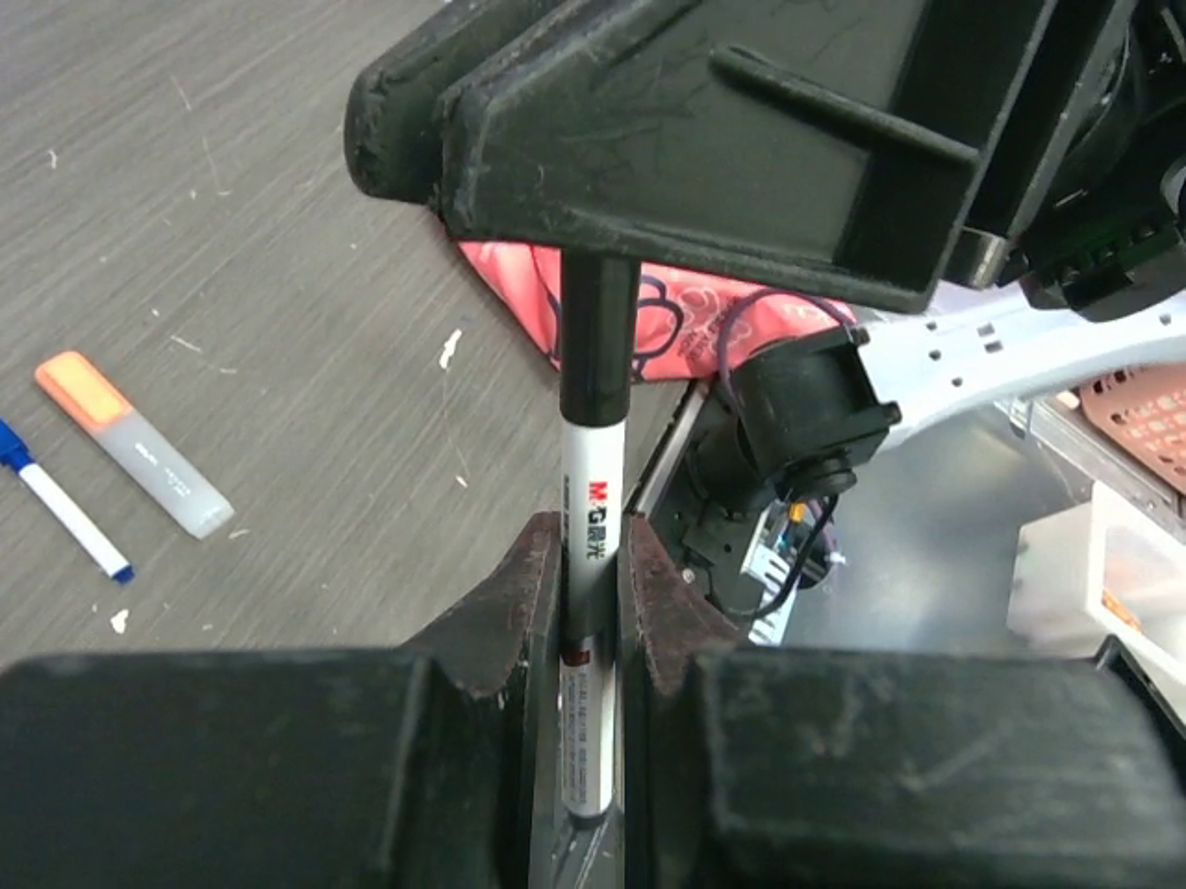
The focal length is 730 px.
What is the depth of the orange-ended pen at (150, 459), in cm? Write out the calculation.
Real span ~ 11.6 cm
Edge pixels: (50, 360), (218, 527)
Span in the image = sqrt((218 - 50)**2 + (527 - 360)**2) = 237 px
Distance = focal length * real span / span in the image = 730 * 11.6 / 237 = 35.7 cm
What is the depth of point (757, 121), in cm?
8.7
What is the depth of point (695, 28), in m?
0.076
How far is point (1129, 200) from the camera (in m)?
0.199
